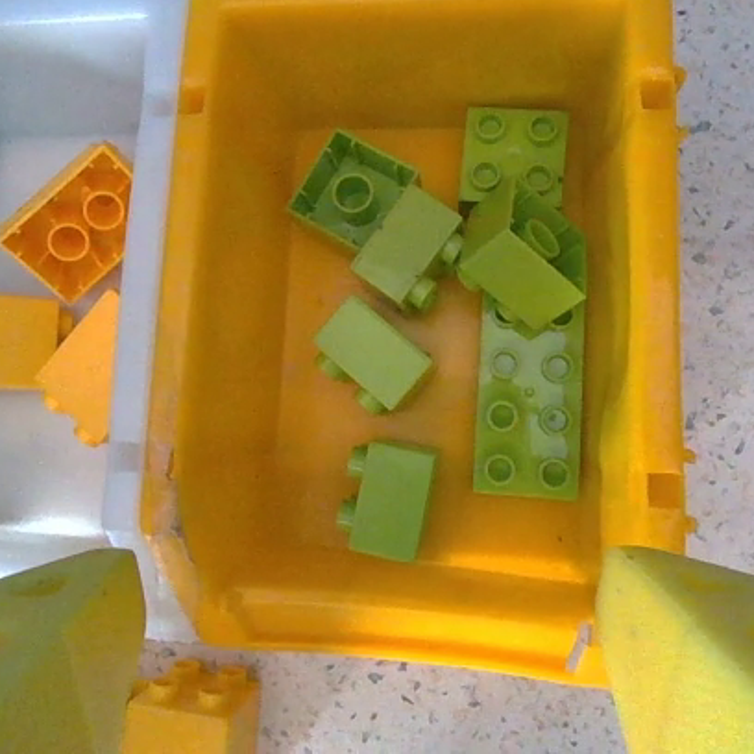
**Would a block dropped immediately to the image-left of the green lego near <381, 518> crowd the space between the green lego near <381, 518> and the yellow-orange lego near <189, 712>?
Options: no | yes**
yes

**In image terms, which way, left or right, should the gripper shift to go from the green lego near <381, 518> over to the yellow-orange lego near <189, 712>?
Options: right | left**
left

